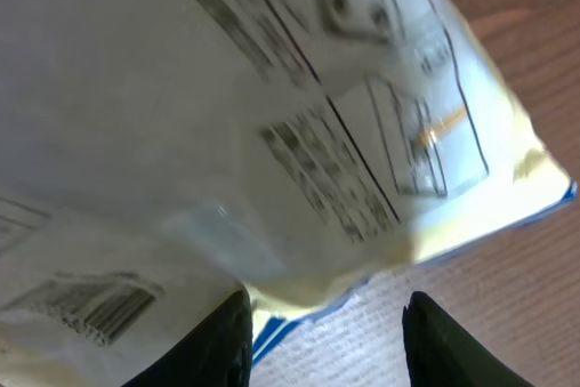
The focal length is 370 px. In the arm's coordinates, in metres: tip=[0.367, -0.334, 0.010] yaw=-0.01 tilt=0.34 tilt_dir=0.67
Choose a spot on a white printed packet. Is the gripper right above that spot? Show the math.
White printed packet: pixel (256, 131)
Spot straight below the gripper: (305, 275)
Error right in the picture ≈ -0.012 m
Error up in the picture ≈ 0.044 m
Picture right, in the arm's axes = (cos(yaw), sin(yaw)) = (cos(-0.01), sin(-0.01)) = (1.000, -0.010)
Picture up, in the arm's axes = (-sin(yaw), cos(yaw)) = (0.010, 1.000)
Move = error right × picture right + error up × picture up = -0.012 × (1.000, -0.010) + 0.044 × (0.010, 1.000) = (-0.012, 0.044) m
New position = tip + move = (0.367, -0.334) + (-0.012, 0.044) = (0.355, -0.290) m
Length of the move = √((-0.012)² + 0.044²) = 0.046 m
Lined up (within 0.02 m)? 0.046 ≥ 0.02, so no
